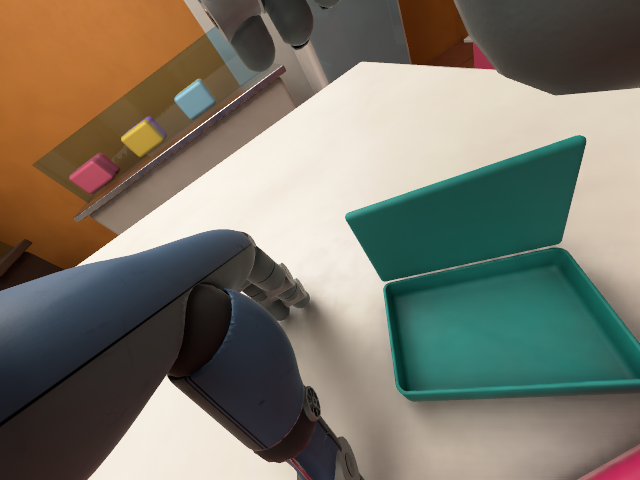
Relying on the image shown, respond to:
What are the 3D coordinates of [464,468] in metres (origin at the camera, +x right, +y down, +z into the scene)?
(0.099, 0.156, 0.174)

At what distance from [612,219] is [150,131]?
8.202 ft

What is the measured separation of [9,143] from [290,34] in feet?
10.875

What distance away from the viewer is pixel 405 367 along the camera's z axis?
0.226m

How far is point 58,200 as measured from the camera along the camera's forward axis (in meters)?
2.468

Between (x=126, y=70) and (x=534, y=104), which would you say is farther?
(x=126, y=70)

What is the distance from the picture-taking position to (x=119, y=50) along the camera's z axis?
203.5 centimetres

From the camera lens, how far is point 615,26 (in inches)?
0.68

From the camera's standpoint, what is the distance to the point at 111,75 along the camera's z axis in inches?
82.70

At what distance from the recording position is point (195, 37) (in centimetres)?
213.8

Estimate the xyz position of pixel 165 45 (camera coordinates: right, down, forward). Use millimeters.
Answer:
(-1277, -1608, 2106)

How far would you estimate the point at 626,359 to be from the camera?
0.166 m

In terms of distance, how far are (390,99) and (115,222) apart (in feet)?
8.219

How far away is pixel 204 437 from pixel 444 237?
322 millimetres

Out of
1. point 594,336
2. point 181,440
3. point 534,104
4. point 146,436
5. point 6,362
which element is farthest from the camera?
point 534,104

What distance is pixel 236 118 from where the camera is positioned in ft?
6.707

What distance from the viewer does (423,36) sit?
271.5cm

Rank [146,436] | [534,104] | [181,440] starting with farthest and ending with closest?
[534,104], [146,436], [181,440]

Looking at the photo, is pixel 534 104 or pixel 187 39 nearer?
pixel 534 104

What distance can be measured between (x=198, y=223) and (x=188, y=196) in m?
0.234

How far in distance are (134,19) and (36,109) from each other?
108.6 cm

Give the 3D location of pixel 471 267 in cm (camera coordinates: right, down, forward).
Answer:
(13.7, 2.5, 23.0)

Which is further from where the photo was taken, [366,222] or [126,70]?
[126,70]
